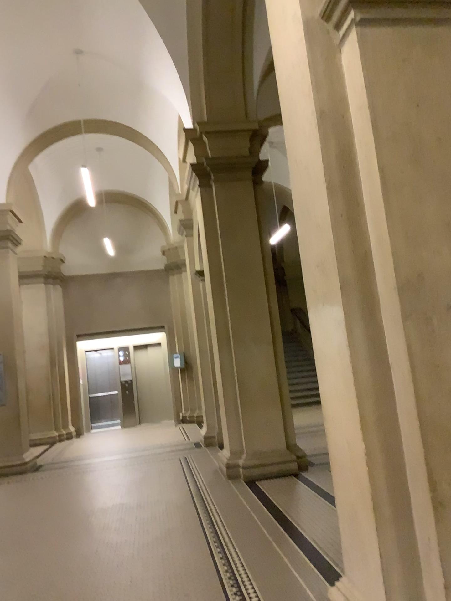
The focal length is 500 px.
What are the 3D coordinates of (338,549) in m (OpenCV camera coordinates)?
(0.77, 1.72, 3.37)

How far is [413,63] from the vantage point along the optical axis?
7.92 feet

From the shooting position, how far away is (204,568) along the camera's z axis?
3.72 meters

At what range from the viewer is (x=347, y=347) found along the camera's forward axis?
244cm

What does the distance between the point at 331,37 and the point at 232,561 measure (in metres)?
3.54

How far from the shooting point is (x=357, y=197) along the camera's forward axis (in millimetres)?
2461

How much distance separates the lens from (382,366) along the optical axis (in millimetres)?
2314

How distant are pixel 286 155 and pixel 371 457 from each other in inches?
65.9

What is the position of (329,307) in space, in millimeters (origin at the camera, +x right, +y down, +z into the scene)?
(522, 68, 2502)

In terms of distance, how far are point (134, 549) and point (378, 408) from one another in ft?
9.30

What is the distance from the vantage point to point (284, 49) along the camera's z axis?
2.73 metres

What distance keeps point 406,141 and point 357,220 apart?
0.43 metres

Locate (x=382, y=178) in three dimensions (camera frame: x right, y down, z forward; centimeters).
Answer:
(73, -53, 231)

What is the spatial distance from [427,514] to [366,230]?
1300 mm

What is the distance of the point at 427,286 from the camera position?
2.18m

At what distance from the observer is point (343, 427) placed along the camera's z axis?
2.55 meters

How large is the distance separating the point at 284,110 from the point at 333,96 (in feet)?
1.21

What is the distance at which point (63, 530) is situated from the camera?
15.2 feet
